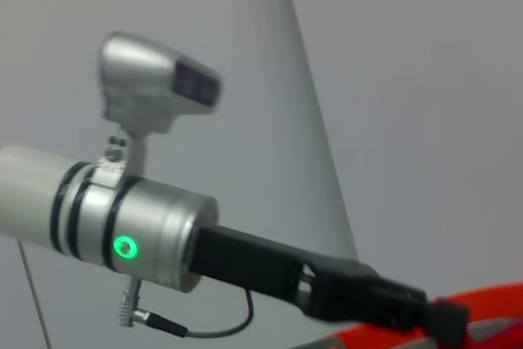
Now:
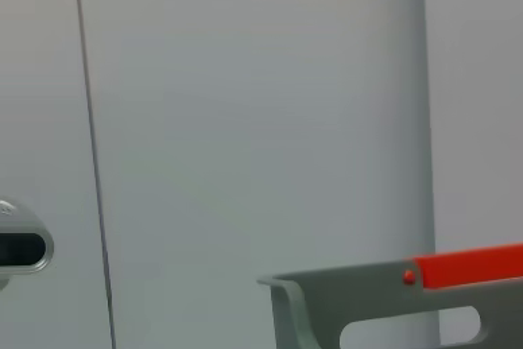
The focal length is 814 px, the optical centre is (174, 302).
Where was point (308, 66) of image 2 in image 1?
[216, 156]
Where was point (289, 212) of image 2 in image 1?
[225, 293]
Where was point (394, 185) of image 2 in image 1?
[319, 249]
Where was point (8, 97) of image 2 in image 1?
out of view
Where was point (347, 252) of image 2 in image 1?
[288, 321]
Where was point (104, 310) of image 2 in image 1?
out of view
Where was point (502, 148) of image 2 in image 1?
[408, 204]
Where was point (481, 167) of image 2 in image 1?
[394, 223]
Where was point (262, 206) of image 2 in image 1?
[198, 293]
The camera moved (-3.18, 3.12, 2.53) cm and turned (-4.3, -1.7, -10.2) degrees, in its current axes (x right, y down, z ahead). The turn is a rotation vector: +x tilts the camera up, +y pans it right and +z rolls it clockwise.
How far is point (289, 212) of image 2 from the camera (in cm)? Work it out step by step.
In image 1: (225, 293)
Lens distortion: small
Without the rotation = (225, 293) rotated by (4.3, 1.7, 10.2) degrees = (256, 243)
Shift in x = 256 - 289 = -33 px
Pixels from centre = 256 - 174 = 82 px
Depth = (focal length · move right - pixels from centre · move ahead) / shift = (814 · (-3.18) - 82 · 2.53) / (-33) = (-2588.52 - 207.46) / (-33) = -2795.98 / (-33) = 84.7 cm
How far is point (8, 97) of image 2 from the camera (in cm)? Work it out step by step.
In image 1: out of view, so can't triangulate
Depth ≈ 75.5 cm
